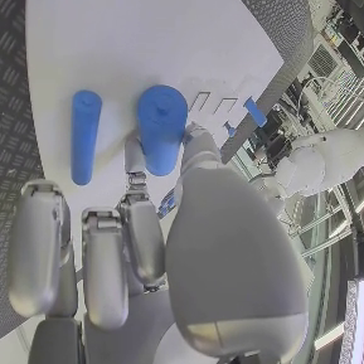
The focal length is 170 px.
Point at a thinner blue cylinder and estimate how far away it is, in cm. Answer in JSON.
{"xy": [84, 135], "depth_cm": 7.6}
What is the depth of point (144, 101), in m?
0.10
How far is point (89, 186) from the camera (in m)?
0.14
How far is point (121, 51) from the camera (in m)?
0.07
